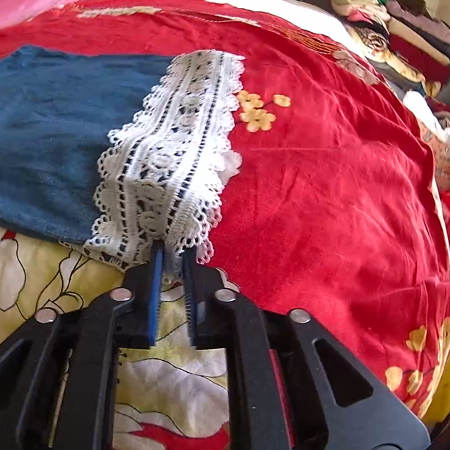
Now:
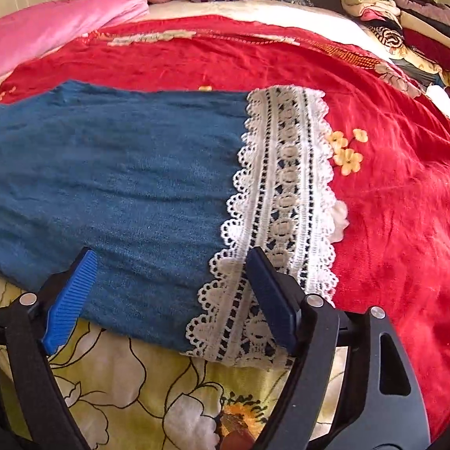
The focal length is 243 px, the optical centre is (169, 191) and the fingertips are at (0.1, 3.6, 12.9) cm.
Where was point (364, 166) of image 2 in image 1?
[277, 127]
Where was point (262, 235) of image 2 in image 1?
[137, 163]
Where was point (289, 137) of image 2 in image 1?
[196, 89]
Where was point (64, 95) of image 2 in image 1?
[23, 59]
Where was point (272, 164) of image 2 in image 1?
[172, 110]
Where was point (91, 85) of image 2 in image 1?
[45, 50]
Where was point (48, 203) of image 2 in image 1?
out of view
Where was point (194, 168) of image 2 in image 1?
[104, 110]
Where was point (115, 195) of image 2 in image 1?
[35, 131]
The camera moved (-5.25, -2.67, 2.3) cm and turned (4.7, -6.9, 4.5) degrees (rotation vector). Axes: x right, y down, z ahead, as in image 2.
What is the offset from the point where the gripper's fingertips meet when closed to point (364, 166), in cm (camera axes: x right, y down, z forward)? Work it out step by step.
Same point in image 1: (277, 127)
Lens distortion: too large to triangulate
Depth ≈ 14.9 cm
Right of the camera ≈ 15.9 cm
Down from the camera ≈ -2.0 cm
From the fingertips = (right, down, depth) − fingertips = (15.9, -2.0, 14.9) − (0.1, 3.6, 12.9) = (15.8, -5.6, 2.0) cm
Between the fingers? no
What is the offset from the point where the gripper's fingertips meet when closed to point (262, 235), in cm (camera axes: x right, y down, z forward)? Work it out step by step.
Same point in image 1: (137, 163)
Lens distortion: small
With the camera's turn undone = (137, 163) rotated by (-4.7, 6.9, -4.5) degrees = (165, 185)
Parallax in x = 165 − 262 = -97 px
Pixels from centre = 165 − 169 = -4 px
Depth = (focal length × move right − pixels from centre × move ahead) / parallax = (243 × (-5.25) − (-4) × 2.3) / (-97) = (-1275.75 − (-9.2)) / (-97) = -1266.55 / (-97) = 13.1 cm
Right of the camera ≈ 5.4 cm
Down from the camera ≈ 2.6 cm
From the fingertips = (right, down, depth) − fingertips = (5.4, 2.6, 13.1) − (0.1, 3.6, 12.9) = (5.3, -1.0, 0.2) cm
Between the fingers? no
